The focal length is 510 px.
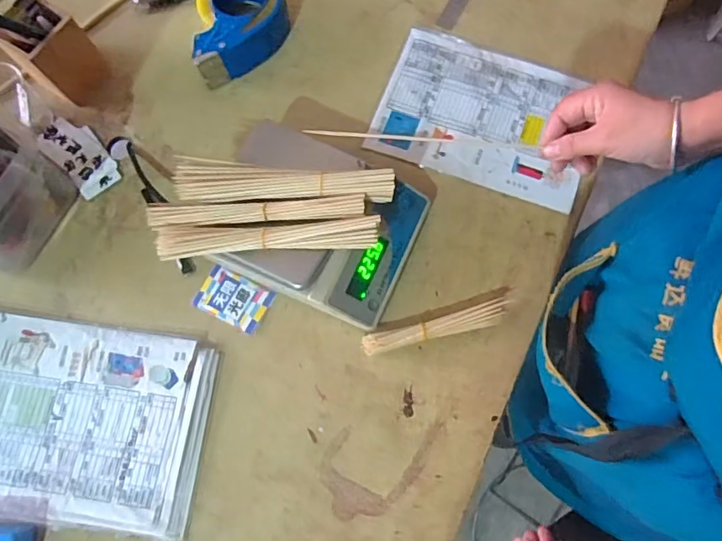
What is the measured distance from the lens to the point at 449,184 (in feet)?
2.257

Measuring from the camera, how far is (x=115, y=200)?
2.354ft

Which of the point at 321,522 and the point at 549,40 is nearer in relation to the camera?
the point at 321,522

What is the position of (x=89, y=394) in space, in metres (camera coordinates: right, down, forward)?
(-0.327, 0.150, 0.640)

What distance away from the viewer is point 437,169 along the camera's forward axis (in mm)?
693

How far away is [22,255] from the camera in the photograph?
0.681 m

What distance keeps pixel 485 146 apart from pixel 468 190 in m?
0.071

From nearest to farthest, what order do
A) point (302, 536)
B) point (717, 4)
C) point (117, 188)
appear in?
point (302, 536), point (117, 188), point (717, 4)

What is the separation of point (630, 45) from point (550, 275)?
1.282ft

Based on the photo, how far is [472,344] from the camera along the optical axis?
0.627 metres

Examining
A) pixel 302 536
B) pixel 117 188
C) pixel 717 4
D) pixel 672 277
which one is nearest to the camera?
pixel 672 277

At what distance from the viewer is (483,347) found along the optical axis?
2.052ft

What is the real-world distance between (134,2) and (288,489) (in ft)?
2.412

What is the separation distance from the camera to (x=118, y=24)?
0.783 meters

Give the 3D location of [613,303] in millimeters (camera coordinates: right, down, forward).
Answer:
(221, 29, 433)

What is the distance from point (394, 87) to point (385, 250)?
0.851 feet

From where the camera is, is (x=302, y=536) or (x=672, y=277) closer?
(x=672, y=277)

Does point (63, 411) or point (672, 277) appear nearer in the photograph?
point (672, 277)

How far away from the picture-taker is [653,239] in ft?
1.361

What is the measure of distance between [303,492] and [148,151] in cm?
50.3

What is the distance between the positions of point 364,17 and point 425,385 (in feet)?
1.822

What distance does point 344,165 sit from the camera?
24.98 inches

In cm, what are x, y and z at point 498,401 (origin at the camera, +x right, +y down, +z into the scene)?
(16.8, 16.0, 61.0)
